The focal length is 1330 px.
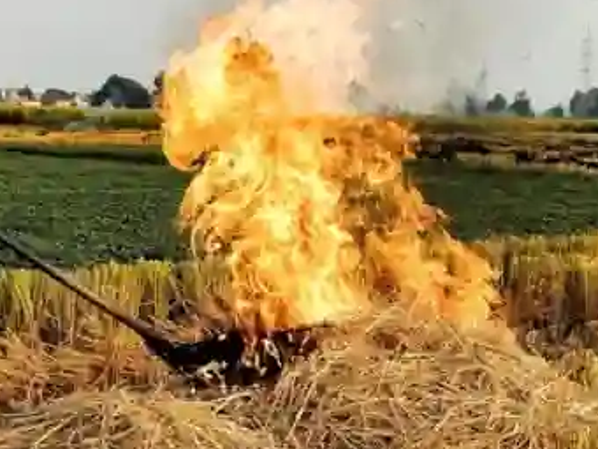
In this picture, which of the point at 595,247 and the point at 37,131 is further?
the point at 37,131

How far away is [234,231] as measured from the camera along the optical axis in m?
4.83

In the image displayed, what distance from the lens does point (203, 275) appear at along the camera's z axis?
22.1 feet

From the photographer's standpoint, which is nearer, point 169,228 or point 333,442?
point 333,442

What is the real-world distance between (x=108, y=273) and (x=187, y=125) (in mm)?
1960

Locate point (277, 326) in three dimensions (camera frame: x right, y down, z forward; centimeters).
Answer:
(-7, 34, 449)

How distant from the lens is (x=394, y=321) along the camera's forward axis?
14.1ft

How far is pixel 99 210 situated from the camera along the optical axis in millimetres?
14999

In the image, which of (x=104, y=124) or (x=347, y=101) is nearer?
(x=347, y=101)

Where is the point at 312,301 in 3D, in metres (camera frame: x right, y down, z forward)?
(0.05, 0.28, 4.84)

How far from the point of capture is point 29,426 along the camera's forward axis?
3385 mm

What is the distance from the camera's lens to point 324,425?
3561 mm

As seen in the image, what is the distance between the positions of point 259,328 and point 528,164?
1297 centimetres

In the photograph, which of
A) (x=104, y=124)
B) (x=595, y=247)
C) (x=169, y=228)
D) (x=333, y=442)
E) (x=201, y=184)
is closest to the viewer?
(x=333, y=442)

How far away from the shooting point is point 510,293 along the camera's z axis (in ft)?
22.4

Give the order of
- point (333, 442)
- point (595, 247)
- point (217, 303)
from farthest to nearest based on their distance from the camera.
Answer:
point (595, 247), point (217, 303), point (333, 442)

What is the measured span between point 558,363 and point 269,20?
166 cm

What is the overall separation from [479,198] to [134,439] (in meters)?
12.5

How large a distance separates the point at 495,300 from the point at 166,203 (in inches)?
393

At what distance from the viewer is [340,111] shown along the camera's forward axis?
5.18m

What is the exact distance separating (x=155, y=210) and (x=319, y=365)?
37.6 feet

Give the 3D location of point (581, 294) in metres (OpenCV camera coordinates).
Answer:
(1.43, 0.36, 6.71)

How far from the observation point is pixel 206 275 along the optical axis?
6.73 metres
